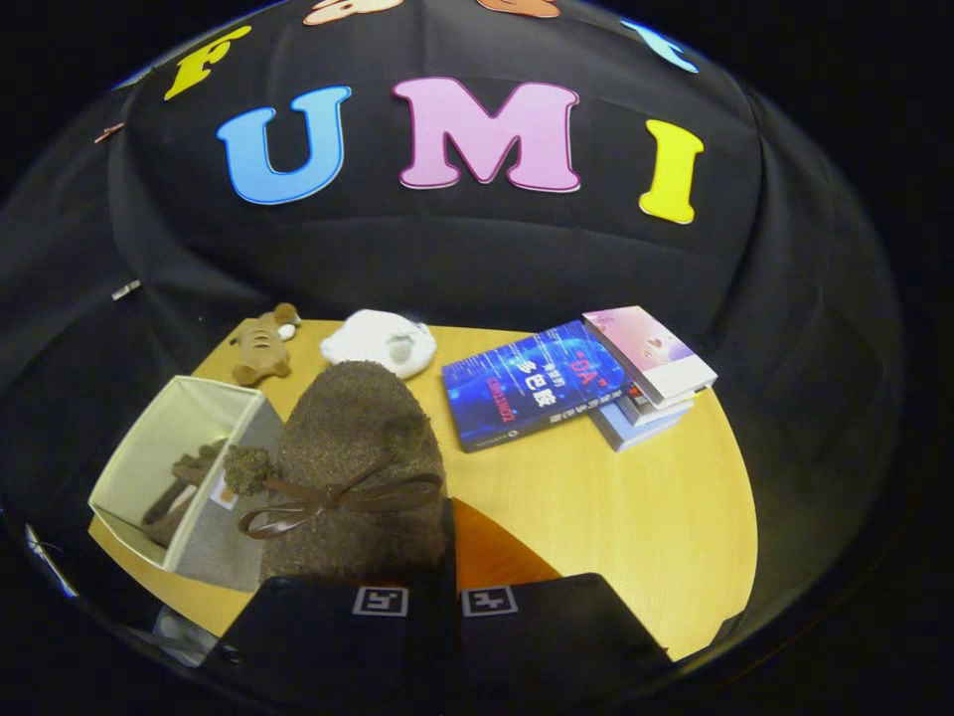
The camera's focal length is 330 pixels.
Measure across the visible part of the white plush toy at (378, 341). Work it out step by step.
True size ≈ 17.3 cm
Edge pixels: (334, 332), (433, 353)
Size in pixels = √((433 − 334)² + (353 − 332)²) = 101 px
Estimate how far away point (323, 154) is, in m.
0.50
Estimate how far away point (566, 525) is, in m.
0.35
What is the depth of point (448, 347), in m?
0.66
